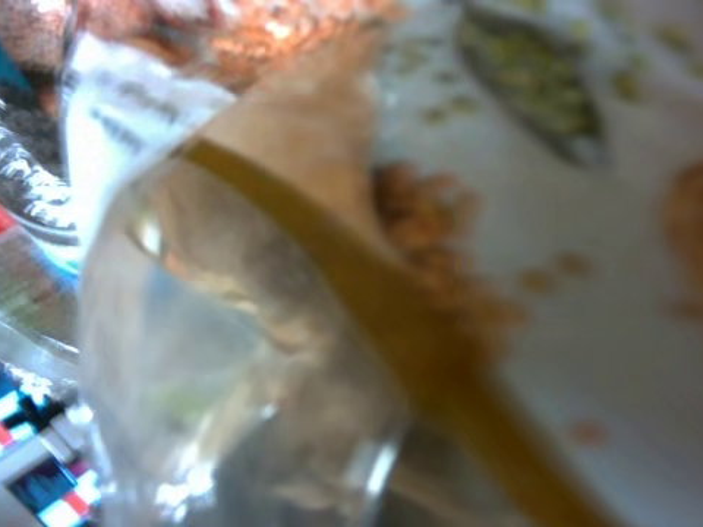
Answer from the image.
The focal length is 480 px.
The spot at (13,57) is further than the spot at (210,150) by how much?
(1) 0.035 m
(2) 0.022 m
(2) 0.022 m
From this vantage point, how far off is the spot at (459,270)?
(1) 0.132 m
(2) 0.061 m
(3) 0.090 m
(4) 0.193 m
(2) 0.061 m
How far does the camera sit from the spot at (494,147)?
(1) 0.031 m
(2) 0.066 m
(2) 0.066 m
